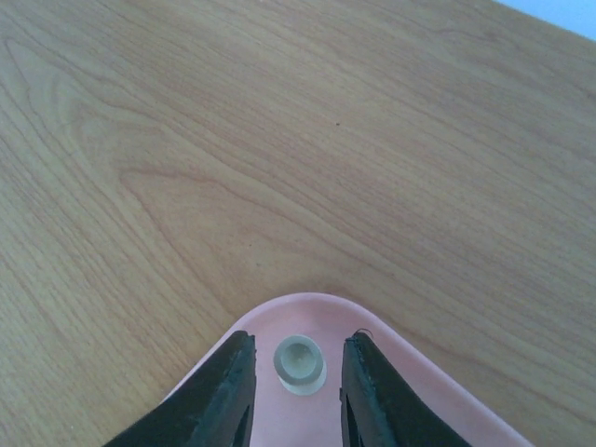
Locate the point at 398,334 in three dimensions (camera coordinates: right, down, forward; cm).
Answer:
(3.2, 3.6, 11.8)

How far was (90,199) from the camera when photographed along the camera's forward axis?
0.539ft

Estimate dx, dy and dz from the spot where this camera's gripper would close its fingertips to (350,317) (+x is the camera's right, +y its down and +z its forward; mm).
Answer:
(16, -2, 27)

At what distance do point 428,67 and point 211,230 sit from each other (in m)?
0.14

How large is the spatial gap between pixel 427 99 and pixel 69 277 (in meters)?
0.18

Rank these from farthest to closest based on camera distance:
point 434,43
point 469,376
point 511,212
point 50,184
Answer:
1. point 434,43
2. point 50,184
3. point 511,212
4. point 469,376

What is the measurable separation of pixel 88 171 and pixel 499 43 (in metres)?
0.22

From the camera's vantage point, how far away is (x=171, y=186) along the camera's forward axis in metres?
0.16

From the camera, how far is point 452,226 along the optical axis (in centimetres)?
14.7

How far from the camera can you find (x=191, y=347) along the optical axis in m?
0.13

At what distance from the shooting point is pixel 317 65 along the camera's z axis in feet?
0.62

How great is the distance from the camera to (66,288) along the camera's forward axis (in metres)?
0.15

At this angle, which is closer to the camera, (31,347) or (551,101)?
(31,347)

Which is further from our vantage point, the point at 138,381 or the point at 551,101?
the point at 551,101

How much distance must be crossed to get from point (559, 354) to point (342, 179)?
0.335 ft

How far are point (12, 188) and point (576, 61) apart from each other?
0.920 feet

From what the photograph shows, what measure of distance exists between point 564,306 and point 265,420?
0.372 ft

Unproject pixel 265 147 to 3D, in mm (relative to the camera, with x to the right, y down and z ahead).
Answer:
(-15, -35, 170)

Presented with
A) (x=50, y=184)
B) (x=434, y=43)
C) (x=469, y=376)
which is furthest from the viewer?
(x=434, y=43)

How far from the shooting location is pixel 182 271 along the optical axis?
14.7 centimetres

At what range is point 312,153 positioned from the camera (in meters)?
0.17

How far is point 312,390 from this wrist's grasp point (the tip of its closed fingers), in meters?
0.03

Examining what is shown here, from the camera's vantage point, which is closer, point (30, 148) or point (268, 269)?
point (268, 269)

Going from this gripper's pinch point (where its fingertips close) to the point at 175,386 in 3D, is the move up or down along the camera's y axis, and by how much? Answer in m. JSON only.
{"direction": "down", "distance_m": 0.024}

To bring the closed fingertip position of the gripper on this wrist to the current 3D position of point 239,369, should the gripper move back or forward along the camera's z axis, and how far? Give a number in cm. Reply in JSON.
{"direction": "back", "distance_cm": 2.6}

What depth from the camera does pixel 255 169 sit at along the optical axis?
0.542 feet

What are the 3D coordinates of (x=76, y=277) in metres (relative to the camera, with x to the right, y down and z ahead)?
(-0.091, 0.023, 0.148)
